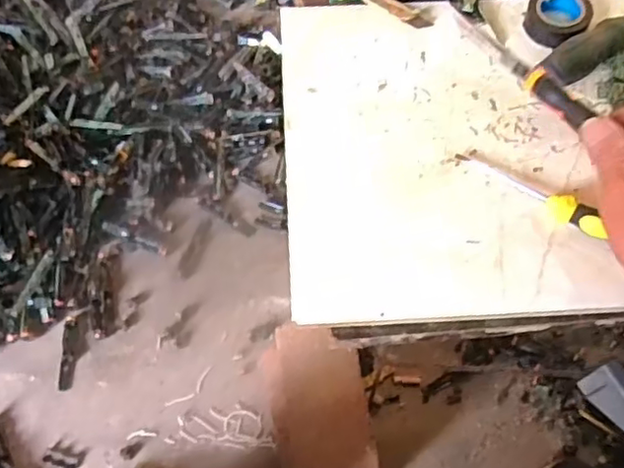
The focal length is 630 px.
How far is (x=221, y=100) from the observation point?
103.1 cm

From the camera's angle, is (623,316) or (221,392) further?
(221,392)

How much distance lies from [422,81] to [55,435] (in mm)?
635

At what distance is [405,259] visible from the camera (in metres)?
0.433

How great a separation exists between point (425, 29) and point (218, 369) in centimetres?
51.6

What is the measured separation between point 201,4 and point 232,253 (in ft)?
1.578

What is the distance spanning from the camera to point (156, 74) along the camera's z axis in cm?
105.0

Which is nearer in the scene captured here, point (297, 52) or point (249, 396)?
point (297, 52)

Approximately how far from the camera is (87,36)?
108.6cm

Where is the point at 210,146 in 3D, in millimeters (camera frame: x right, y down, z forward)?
(-156, -132, 998)

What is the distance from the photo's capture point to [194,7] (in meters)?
1.138

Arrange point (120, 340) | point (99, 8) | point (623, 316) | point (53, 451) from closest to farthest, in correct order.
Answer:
point (623, 316)
point (53, 451)
point (120, 340)
point (99, 8)

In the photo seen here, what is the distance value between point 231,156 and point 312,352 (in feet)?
1.256

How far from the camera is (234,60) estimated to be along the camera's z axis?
1050 millimetres

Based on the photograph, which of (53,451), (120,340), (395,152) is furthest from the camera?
(120,340)

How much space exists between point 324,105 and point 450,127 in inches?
3.83

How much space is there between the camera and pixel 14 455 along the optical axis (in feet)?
2.560

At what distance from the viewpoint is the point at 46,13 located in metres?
1.114

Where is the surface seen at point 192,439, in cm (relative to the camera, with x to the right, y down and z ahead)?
(-15.5, 26.9, 80.0)

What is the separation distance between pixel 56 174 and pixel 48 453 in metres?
0.391

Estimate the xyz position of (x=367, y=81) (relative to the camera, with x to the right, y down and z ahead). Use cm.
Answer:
(4.4, -11.8, 51.3)

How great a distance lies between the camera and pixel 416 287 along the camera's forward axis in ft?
1.394
